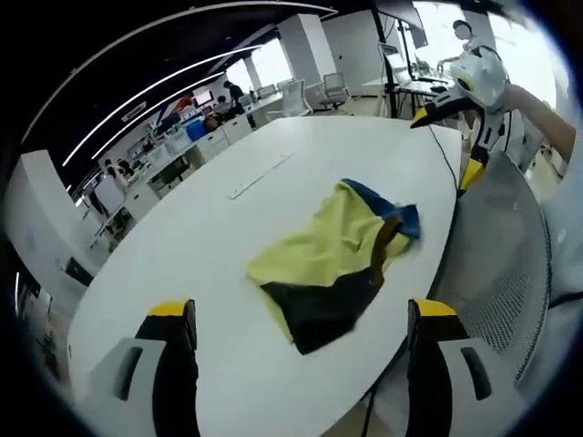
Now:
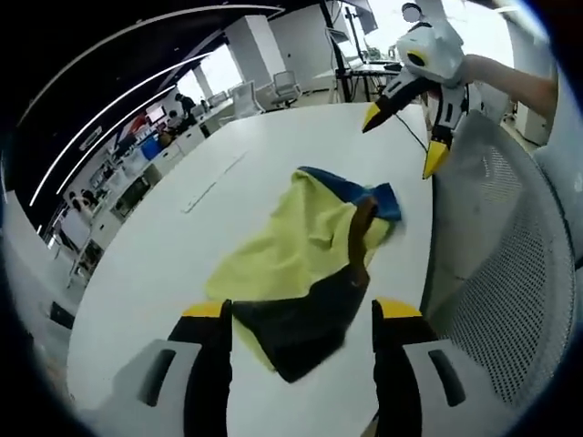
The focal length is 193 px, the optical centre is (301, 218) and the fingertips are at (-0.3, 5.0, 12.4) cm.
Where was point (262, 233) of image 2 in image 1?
[304, 229]
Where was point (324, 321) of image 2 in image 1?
[342, 308]
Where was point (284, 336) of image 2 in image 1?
[308, 314]
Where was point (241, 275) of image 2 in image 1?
[280, 261]
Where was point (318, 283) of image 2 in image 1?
[342, 277]
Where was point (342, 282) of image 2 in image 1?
[361, 280]
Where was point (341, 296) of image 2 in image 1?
[359, 290]
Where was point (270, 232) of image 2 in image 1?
[311, 229]
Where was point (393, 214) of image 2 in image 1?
[414, 232]
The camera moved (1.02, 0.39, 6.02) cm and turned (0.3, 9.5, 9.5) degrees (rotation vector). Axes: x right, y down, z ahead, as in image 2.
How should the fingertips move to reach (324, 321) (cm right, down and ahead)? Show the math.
Same point in image 1: (342, 308)
Lens distortion: too large to triangulate
Depth ≈ 19.8 cm
Right of the camera ≈ 2.7 cm
Down from the camera ≈ 11.9 cm
From the fingertips = (right, down, depth) - fingertips = (2.7, 11.9, 19.8) - (-0.3, 5.0, 12.4) = (3.0, 6.9, 7.4) cm
Would closing now pinch that exact spot? no
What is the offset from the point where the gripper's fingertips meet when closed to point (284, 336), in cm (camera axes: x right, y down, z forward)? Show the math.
Same point in image 1: (308, 314)
Lens distortion: too large to triangulate
Depth ≈ 17.2 cm
Right of the camera ≈ -1.7 cm
Down from the camera ≈ 12.2 cm
From the fingertips = (right, down, depth) - fingertips = (-1.7, 12.2, 17.2) - (-0.3, 5.0, 12.4) = (-1.4, 7.2, 4.8) cm
Would closing now pinch that exact spot? no
